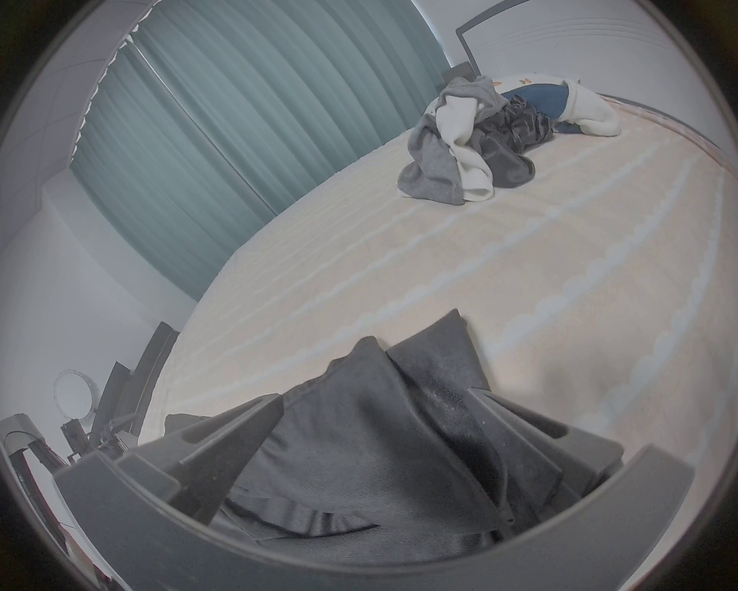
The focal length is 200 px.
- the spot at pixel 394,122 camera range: 111 centimeters.
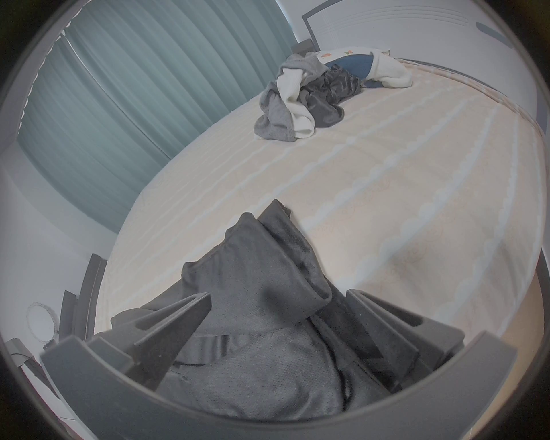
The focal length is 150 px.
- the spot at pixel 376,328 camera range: 5 centimeters.
